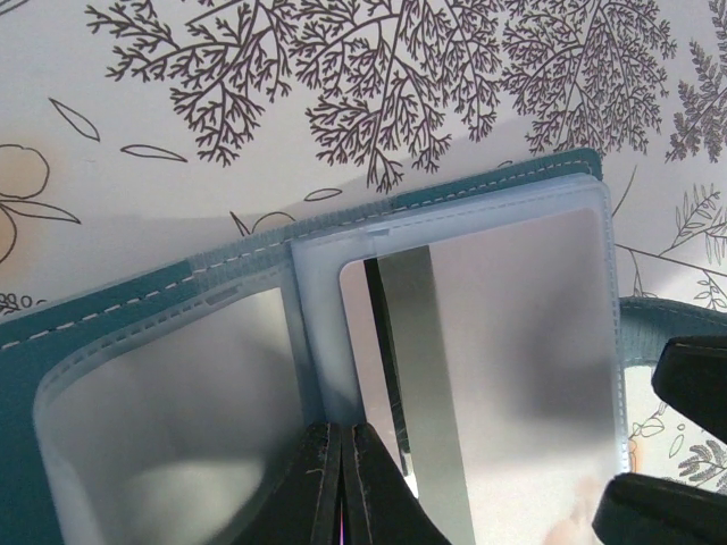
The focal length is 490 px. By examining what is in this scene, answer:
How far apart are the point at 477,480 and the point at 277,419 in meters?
0.045

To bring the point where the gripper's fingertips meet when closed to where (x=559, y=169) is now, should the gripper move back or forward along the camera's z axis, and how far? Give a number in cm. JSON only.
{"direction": "forward", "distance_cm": 2.7}

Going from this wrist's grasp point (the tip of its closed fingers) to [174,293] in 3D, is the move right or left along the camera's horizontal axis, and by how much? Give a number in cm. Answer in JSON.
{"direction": "left", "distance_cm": 2.7}

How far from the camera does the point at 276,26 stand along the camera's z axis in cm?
8.4

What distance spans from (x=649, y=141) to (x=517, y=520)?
0.105 m

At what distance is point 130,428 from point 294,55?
69 millimetres

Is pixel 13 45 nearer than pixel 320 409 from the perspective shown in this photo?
Yes

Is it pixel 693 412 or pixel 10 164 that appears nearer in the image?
pixel 10 164

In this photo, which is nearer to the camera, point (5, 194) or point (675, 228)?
point (5, 194)

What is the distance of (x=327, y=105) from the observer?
0.091 metres

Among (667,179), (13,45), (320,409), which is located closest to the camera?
(13,45)

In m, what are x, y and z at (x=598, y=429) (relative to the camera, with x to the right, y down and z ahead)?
(0.051, 0.034, 0.109)

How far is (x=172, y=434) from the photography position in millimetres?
79

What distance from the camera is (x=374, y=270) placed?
88 mm

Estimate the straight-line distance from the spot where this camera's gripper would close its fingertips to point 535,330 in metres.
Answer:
0.045

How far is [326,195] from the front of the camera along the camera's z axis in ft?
0.304

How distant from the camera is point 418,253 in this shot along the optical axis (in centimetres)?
9.0

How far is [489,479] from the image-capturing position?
0.103 m

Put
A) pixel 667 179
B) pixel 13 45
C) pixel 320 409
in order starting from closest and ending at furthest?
pixel 13 45 → pixel 320 409 → pixel 667 179

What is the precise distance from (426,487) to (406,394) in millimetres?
21

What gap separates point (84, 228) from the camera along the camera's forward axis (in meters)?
0.073

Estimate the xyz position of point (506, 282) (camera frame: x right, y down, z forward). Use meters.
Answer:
(0.027, 0.002, 0.097)

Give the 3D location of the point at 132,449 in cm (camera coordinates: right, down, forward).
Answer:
(-3.7, 2.8, 7.5)

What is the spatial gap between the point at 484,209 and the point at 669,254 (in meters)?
0.088

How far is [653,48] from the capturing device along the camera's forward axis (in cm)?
13.4

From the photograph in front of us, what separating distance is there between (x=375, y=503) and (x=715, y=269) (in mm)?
153

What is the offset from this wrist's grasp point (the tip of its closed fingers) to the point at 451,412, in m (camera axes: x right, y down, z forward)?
(0.021, -0.007, 0.003)
